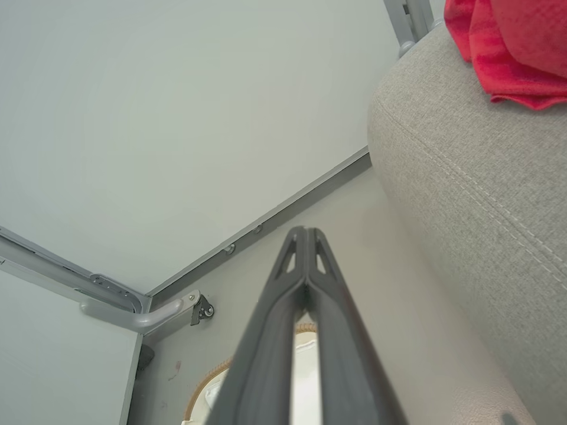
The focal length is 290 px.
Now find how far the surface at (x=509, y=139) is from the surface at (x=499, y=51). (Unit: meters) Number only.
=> 0.061
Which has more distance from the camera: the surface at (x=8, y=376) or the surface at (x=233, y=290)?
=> surface at (x=233, y=290)
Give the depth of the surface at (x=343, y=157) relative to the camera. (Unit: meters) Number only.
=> 0.708
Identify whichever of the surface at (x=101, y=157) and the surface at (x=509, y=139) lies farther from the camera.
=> surface at (x=101, y=157)
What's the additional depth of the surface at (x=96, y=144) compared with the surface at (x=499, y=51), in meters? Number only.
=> 0.410
